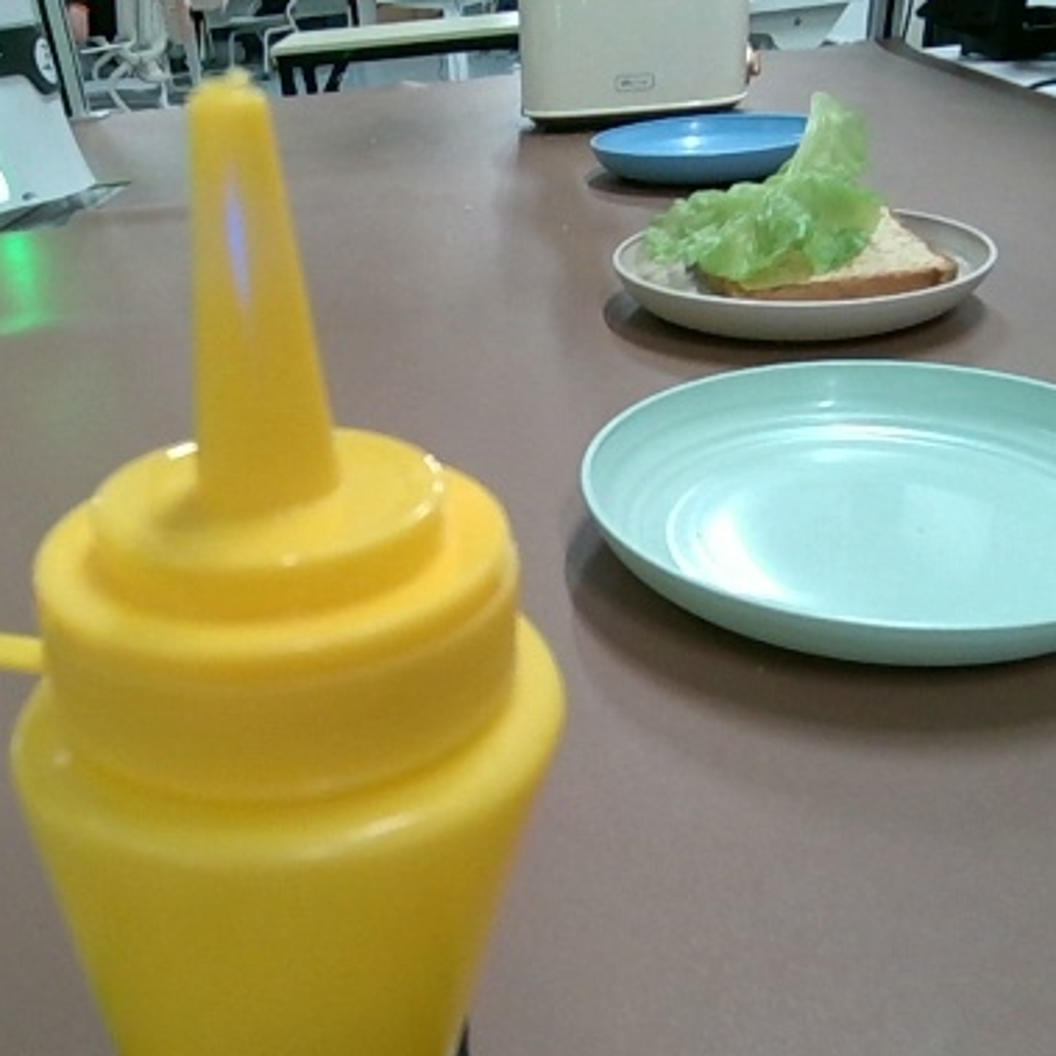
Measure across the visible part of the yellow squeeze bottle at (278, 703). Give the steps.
Physical size ≈ 3.7 cm
Edges: (44, 632), (539, 783)
Size in the image = √((539 - 44)² + (783 - 632)²) = 518 px
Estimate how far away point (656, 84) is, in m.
1.097
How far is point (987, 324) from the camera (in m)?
0.539
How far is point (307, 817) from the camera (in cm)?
7.3
